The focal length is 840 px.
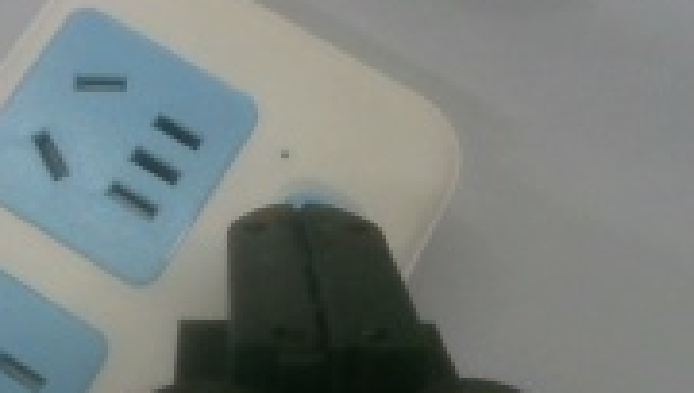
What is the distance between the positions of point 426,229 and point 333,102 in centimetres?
2.4

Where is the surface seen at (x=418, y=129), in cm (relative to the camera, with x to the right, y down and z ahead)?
(1.0, -1.0, 13.3)

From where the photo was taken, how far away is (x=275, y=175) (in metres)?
0.126

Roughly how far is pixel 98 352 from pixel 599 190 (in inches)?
3.96

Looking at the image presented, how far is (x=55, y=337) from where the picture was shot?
11.4 centimetres

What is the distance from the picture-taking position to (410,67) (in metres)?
0.168

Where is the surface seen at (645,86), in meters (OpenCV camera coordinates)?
(0.058, -0.021, 0.176)

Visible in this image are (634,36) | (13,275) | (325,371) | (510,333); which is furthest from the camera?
(634,36)

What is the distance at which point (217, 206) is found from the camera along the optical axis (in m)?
0.123

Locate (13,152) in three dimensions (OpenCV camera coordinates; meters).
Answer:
(-0.050, -0.007, 0.120)

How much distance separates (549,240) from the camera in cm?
16.3

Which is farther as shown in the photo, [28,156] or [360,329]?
[28,156]

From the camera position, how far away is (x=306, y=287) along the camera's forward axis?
0.085 meters

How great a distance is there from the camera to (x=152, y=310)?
11.8cm

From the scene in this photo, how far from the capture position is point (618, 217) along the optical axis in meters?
0.167

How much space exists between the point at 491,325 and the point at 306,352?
86 millimetres

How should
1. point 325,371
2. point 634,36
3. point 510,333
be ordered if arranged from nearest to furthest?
point 325,371 < point 510,333 < point 634,36

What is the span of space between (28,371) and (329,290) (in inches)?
2.09

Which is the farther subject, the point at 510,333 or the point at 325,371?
the point at 510,333

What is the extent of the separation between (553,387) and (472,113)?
5.3cm

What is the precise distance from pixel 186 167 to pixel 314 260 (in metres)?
0.042

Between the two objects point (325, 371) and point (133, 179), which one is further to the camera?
point (133, 179)

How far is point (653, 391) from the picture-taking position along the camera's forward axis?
159 millimetres
